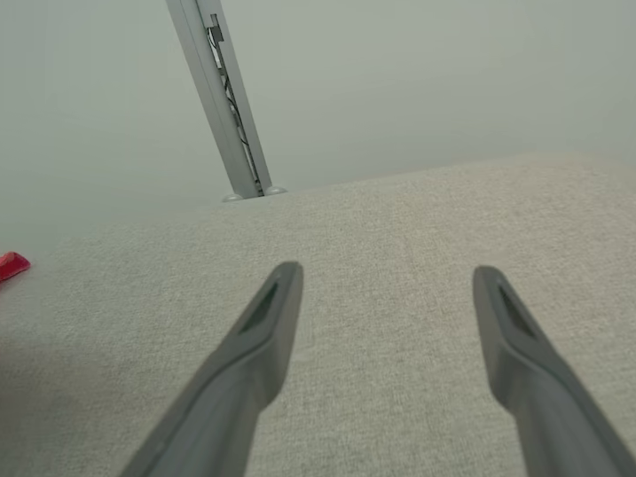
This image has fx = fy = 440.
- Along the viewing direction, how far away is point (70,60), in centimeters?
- Around 64.1 cm.
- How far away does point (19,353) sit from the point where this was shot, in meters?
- Around 0.281 m.
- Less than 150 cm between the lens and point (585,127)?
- Yes.
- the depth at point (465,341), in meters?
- Around 0.213 m.
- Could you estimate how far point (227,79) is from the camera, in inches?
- Around 25.6 in.
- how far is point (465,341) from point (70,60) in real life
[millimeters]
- Around 656 mm.
